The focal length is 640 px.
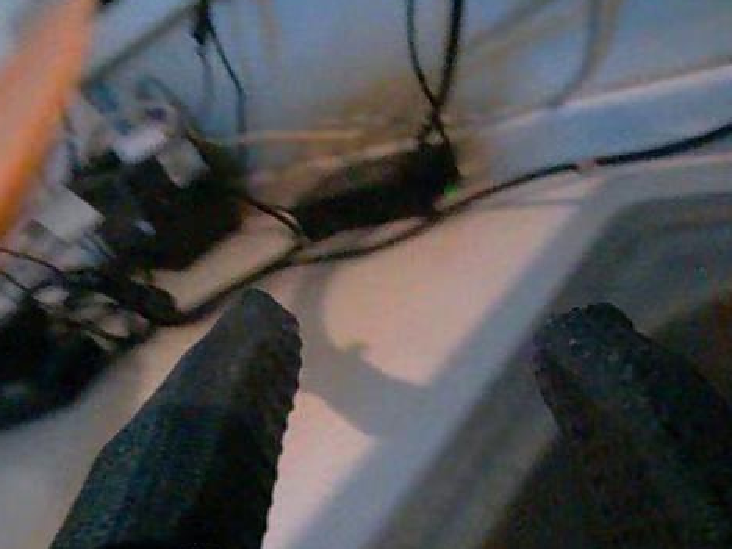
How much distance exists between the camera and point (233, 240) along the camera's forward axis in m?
0.591

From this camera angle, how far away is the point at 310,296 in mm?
404

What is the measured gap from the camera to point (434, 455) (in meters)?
0.231

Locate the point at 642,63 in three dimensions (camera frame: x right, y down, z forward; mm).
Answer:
(147, -113, 329)

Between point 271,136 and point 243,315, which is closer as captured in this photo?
point 243,315

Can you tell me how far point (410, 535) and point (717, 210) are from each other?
7.71 inches

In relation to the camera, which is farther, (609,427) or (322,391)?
(322,391)

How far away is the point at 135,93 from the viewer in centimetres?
68.3

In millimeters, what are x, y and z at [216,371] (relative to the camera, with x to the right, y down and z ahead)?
(-19, 12, 77)

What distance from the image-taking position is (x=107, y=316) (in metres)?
0.522

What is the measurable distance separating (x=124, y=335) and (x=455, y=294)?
0.292m

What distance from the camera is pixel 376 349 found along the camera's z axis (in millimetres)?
314

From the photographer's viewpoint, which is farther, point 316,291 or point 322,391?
point 316,291

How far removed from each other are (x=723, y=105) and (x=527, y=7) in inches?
4.57

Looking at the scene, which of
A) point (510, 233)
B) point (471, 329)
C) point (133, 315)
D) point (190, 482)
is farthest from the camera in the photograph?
point (133, 315)

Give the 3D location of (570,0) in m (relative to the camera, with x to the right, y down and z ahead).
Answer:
(0.108, -0.146, 0.329)

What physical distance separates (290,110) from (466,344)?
0.318 metres

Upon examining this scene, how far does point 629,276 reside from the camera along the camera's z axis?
26.9 centimetres

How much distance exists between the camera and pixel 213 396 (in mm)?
73

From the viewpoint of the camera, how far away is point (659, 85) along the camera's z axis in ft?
1.075

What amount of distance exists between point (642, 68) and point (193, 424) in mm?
336

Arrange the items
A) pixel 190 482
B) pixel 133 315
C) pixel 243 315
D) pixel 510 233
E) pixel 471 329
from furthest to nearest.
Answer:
1. pixel 133 315
2. pixel 510 233
3. pixel 471 329
4. pixel 243 315
5. pixel 190 482
